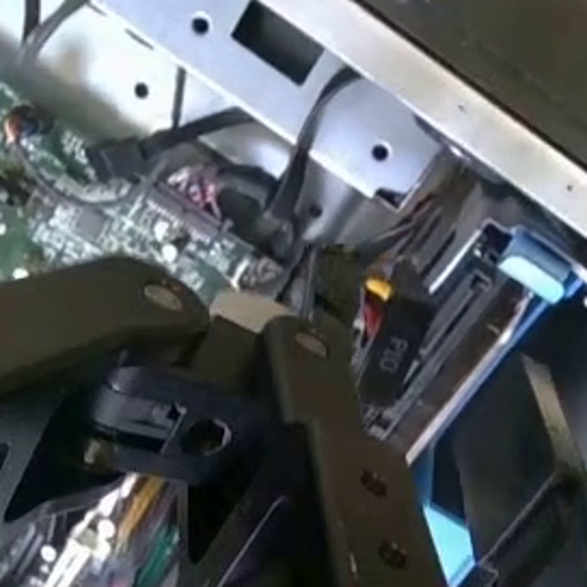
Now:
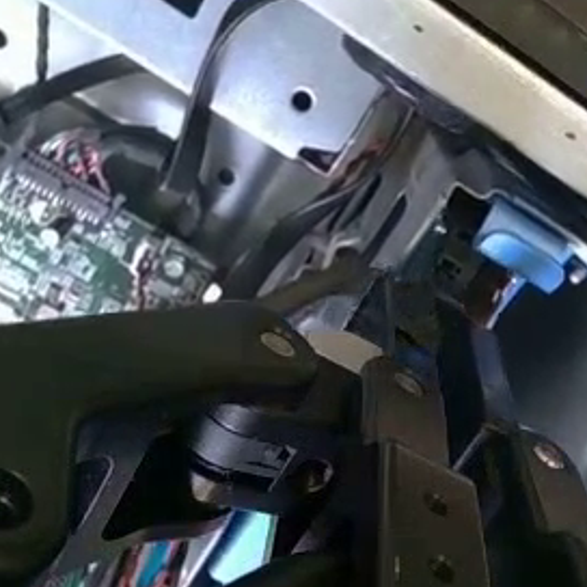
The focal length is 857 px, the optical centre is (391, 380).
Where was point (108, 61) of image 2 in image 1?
[228, 113]
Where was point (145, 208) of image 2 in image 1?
[248, 232]
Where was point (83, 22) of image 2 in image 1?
[216, 86]
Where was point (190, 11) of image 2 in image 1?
[299, 82]
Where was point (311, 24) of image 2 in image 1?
[391, 94]
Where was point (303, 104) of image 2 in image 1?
[381, 155]
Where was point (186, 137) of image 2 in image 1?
[289, 177]
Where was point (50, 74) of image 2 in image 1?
[182, 122]
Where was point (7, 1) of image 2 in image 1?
[156, 65]
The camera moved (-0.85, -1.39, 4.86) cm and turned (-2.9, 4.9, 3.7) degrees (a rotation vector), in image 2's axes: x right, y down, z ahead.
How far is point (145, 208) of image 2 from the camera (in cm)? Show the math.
Match in image 1: (248, 232)
Lens distortion: small
With the camera's turn undone = (248, 232) rotated by (2.9, -4.9, -3.7) degrees = (159, 196)
Shift in x = 159 - 145 = 14 px
Pixels from centre = 159 - 391 = -232 px
Depth = (focal length · move right - pixels from centre · move ahead) / shift = (857 · (-0.85) - (-232) · 4.86) / 14 = (-728.45 - (-1127.52)) / 14 = 399.07 / 14 = 28.5 cm
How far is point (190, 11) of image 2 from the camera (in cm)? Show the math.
Match in image 1: (299, 82)
Lens distortion: small
With the camera's turn undone = (299, 82) rotated by (2.9, -4.9, -3.7) degrees = (200, 37)
Shift in y = 37 - 11 = 26 px
Pixels from centre = 37 - 380 = -343 px
Depth = (focal length · move down - pixels from centre · move ahead) / shift = (857 · (-1.39) - (-343) · 4.86) / 26 = (-1191.23 - (-1666.98)) / 26 = 475.75 / 26 = 18.3 cm
